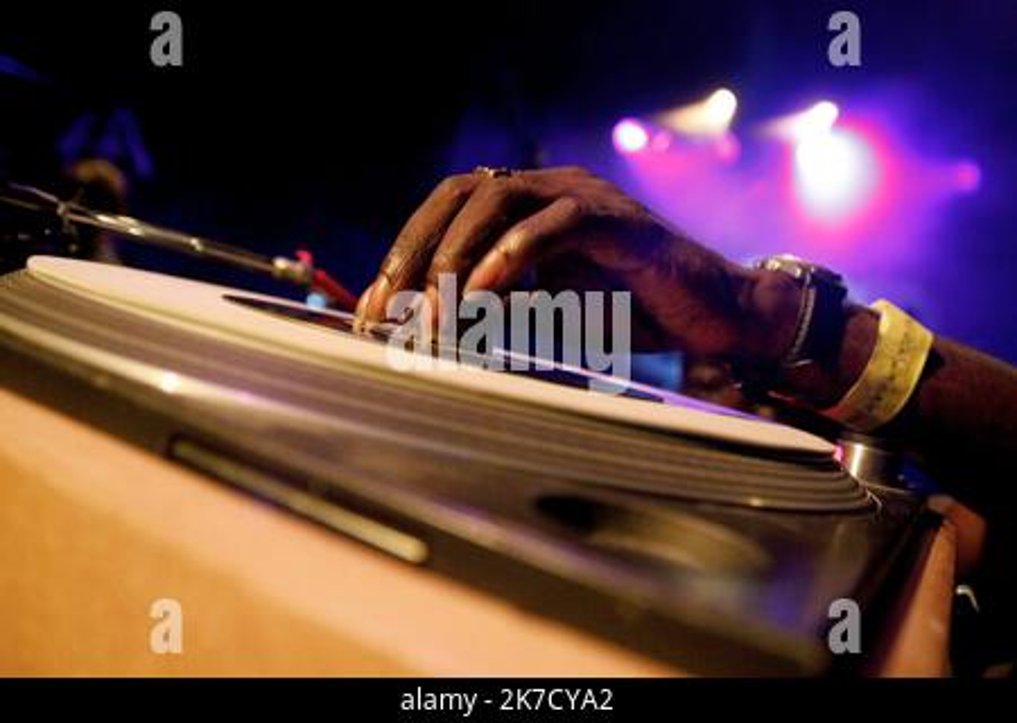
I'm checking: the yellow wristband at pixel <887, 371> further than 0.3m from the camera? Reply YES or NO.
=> YES
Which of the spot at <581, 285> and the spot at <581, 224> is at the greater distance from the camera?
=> The spot at <581, 285>
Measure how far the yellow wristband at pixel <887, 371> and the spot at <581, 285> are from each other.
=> Approx. 0.151m
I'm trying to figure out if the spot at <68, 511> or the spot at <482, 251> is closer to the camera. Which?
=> The spot at <68, 511>
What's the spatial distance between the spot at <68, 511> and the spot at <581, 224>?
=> Approx. 0.208m
